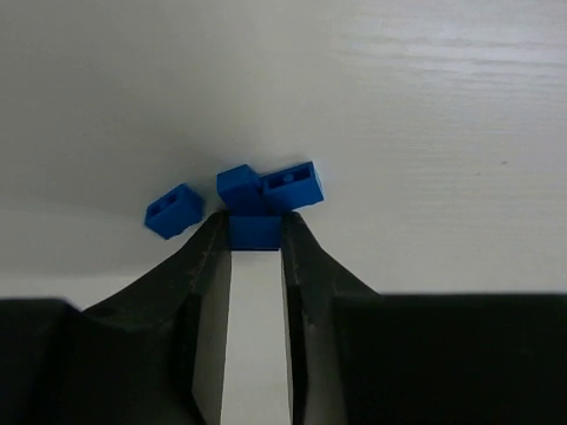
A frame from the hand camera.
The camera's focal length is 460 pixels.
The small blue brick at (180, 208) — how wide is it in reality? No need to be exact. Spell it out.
eleven millimetres
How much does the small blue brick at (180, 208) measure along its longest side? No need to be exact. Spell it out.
seventeen millimetres
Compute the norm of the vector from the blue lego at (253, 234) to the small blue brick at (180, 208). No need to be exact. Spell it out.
twenty-three millimetres
